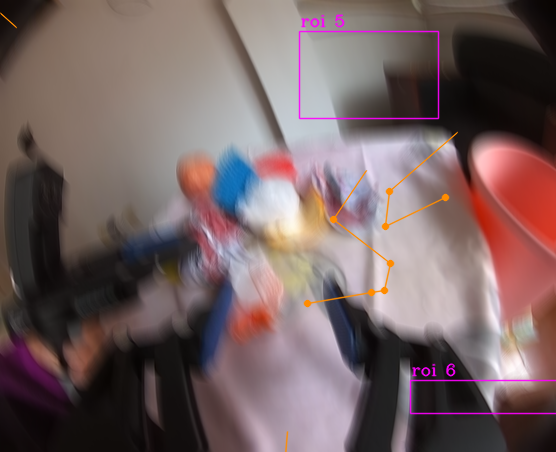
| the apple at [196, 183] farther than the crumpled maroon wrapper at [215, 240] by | 6.3 inches |
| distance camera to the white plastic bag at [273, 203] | 8.1 inches |
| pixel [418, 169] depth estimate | 9.1 inches |
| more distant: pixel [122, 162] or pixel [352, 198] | Pixel [122, 162] |
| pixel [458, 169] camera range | 7.7 inches |
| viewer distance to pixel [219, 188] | 8.2 inches |
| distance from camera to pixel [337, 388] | 4.4 inches |
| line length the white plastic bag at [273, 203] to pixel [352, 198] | 3.2 inches |
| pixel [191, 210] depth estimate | 14.7 inches |
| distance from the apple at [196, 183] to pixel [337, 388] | 14.1 inches |
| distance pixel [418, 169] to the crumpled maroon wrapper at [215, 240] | 10.3 inches |
